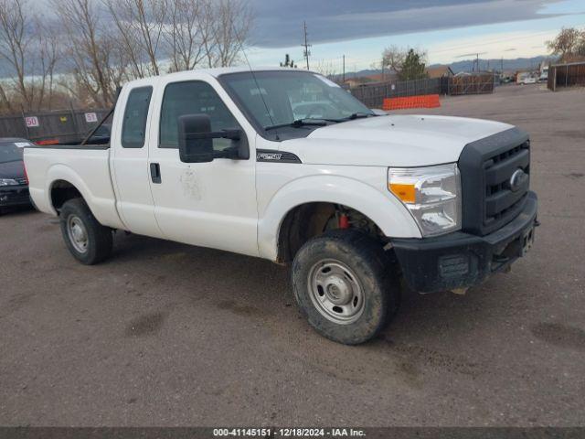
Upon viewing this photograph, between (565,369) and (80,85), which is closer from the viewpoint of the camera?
(565,369)

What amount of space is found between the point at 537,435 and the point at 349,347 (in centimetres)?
134

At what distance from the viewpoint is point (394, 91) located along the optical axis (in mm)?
43906

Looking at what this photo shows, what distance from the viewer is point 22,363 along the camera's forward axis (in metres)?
3.72

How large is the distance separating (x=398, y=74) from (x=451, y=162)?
213ft

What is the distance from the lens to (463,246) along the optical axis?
3072 millimetres

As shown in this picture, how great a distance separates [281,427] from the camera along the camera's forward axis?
2.80m

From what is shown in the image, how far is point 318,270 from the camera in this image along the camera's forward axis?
363 cm

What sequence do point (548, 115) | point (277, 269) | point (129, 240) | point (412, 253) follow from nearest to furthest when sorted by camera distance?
point (412, 253) → point (277, 269) → point (129, 240) → point (548, 115)

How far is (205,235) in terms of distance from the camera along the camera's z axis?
4.34m

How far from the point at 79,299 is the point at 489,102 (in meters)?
34.1

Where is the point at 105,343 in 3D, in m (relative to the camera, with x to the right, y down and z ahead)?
(-1.49, 0.99, 3.93)

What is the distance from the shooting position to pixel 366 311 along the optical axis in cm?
341

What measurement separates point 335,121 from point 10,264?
4616 mm

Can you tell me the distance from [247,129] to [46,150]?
342cm

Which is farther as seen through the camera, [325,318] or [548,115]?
[548,115]

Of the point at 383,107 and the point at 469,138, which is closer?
the point at 469,138

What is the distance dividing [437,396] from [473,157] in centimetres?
148

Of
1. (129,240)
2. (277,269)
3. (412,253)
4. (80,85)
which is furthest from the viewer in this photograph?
(80,85)

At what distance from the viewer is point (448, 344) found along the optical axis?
3527mm

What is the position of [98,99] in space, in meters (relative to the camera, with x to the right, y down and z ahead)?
(-9.96, -6.16, 25.22)

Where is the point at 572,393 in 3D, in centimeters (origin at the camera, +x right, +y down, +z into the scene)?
(164, 102, 288)

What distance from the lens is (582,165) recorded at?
9.59m
